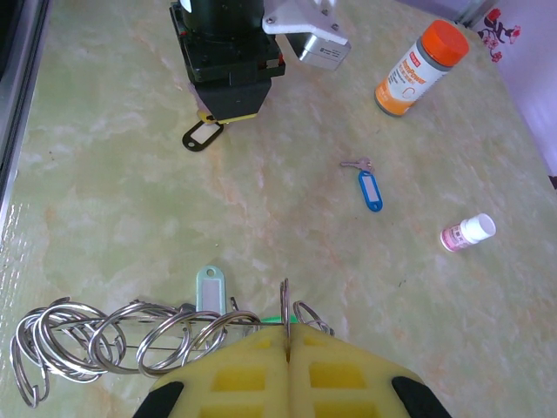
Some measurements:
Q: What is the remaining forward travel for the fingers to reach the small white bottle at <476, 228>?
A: Approximately 24.0 cm.
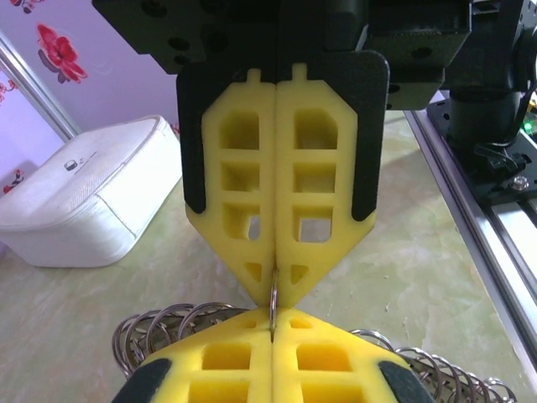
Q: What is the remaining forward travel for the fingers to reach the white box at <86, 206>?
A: Approximately 27.4 cm.
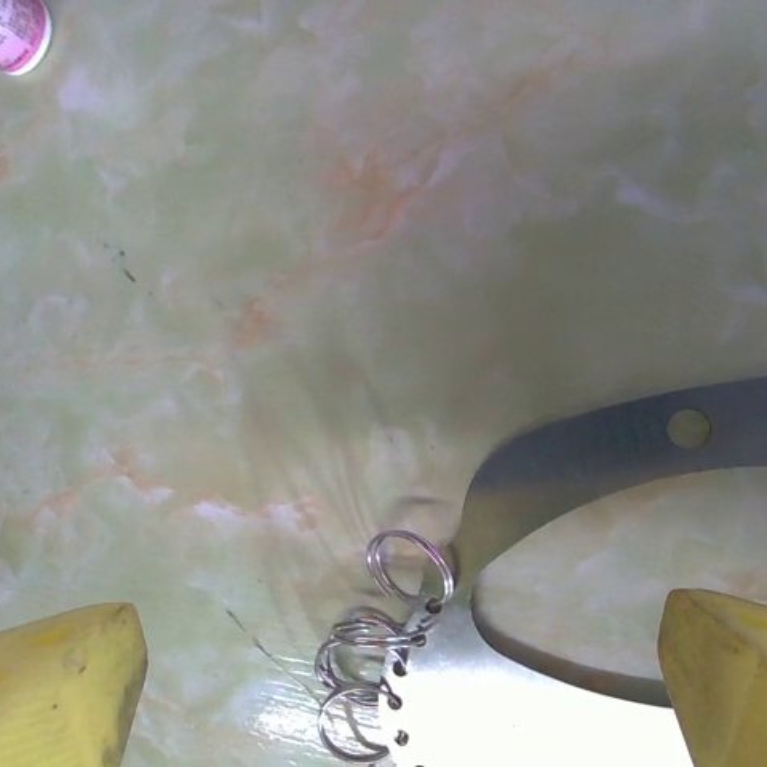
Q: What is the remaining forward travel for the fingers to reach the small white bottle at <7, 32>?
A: Approximately 16.1 cm.
